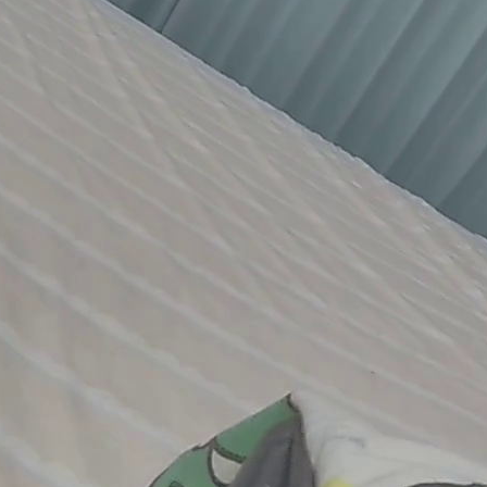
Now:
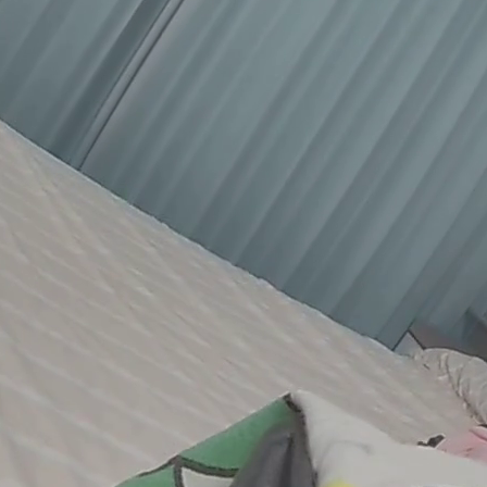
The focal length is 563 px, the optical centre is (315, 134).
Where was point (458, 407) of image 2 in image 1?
out of view
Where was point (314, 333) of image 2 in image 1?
[413, 219]
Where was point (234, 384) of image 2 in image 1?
[296, 263]
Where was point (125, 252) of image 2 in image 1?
[185, 105]
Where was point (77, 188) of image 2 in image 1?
[143, 40]
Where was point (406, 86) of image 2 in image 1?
out of view
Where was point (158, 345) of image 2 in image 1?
[197, 202]
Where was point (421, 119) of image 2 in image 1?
out of view
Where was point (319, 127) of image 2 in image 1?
out of view
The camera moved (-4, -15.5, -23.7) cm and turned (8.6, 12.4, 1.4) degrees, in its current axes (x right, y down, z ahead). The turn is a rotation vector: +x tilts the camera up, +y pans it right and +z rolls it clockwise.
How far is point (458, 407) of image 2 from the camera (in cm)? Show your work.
Same point in image 1: out of view, so can't triangulate
Estimated depth ≈ 149.2 cm
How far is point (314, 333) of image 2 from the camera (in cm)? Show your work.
Same point in image 1: (413, 219)
Lens distortion: too large to triangulate
Estimated depth ≈ 142.6 cm
